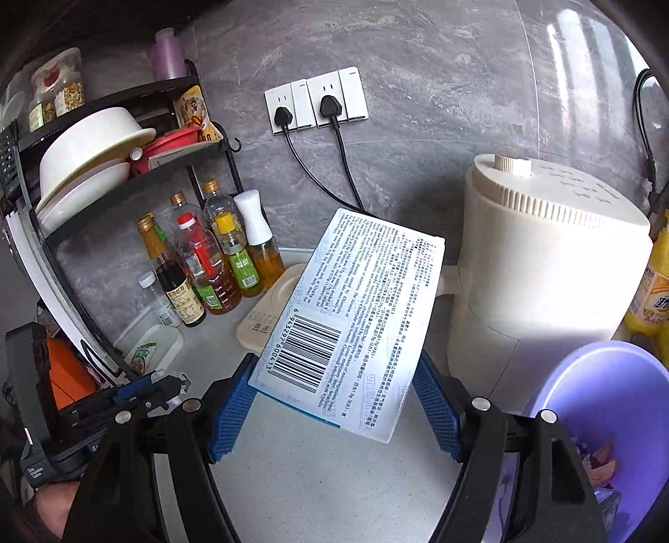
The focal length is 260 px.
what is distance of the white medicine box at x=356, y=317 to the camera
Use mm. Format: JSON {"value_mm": 113}
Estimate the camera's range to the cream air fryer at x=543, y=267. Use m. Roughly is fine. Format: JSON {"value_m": 0.14}
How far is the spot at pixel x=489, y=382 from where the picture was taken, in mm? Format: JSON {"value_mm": 229}
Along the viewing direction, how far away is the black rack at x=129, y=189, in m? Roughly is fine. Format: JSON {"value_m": 0.27}
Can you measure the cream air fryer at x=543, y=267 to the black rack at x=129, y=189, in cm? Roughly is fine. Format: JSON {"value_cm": 49}
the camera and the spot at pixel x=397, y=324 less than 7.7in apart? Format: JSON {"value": true}
